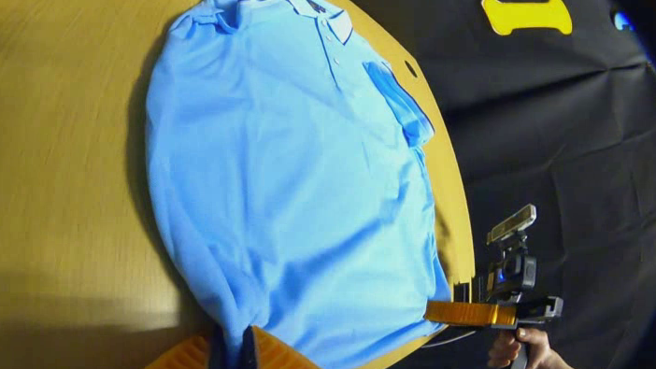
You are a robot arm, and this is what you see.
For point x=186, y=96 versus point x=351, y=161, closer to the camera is point x=186, y=96.
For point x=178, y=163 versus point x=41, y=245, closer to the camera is point x=41, y=245.
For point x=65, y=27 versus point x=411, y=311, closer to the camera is point x=65, y=27.
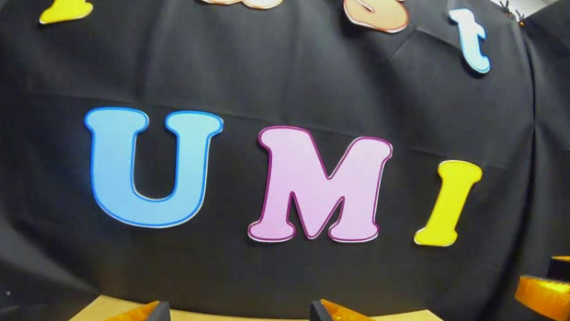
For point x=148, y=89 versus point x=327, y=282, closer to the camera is point x=148, y=89.
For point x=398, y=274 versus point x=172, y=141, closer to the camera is point x=172, y=141.
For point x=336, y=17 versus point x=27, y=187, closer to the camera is point x=27, y=187.
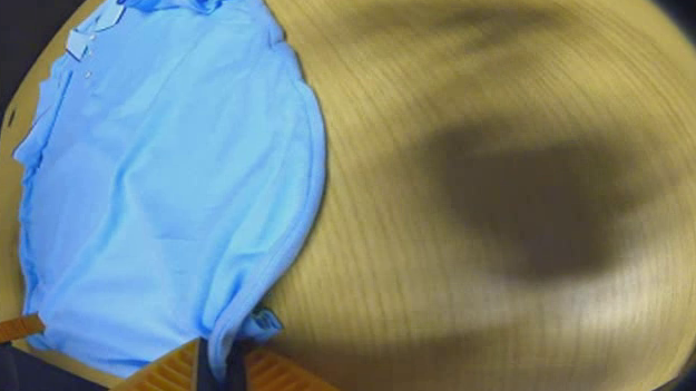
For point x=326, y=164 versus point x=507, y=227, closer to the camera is point x=507, y=227.
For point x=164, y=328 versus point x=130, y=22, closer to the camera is point x=164, y=328.
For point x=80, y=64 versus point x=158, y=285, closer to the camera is point x=158, y=285.
